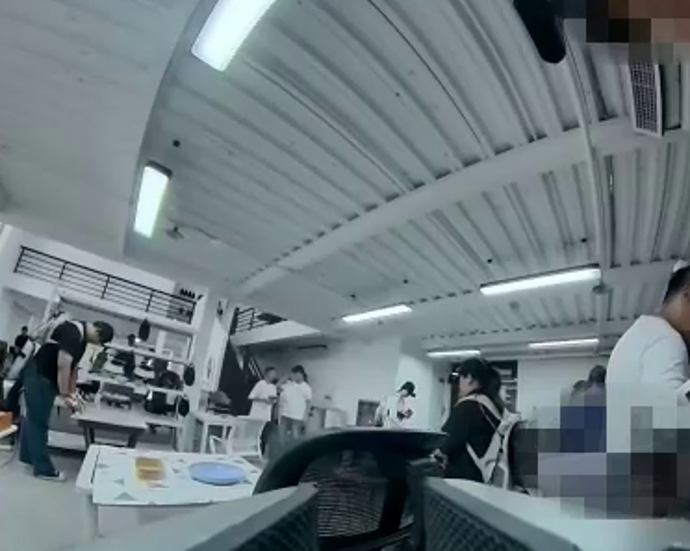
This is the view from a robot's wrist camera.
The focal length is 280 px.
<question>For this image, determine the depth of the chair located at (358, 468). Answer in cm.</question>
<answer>I'd say 29.4cm.</answer>
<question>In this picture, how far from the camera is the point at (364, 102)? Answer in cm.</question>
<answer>Estimated at 170.0cm.</answer>
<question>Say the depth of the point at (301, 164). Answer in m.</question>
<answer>The point at (301, 164) sits about 2.250m away.</answer>
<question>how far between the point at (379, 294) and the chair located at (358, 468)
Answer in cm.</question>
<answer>Approximately 404.7cm.</answer>
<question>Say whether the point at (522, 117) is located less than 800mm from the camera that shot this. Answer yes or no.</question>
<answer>No.</answer>
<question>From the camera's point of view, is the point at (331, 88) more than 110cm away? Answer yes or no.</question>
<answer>Yes.</answer>
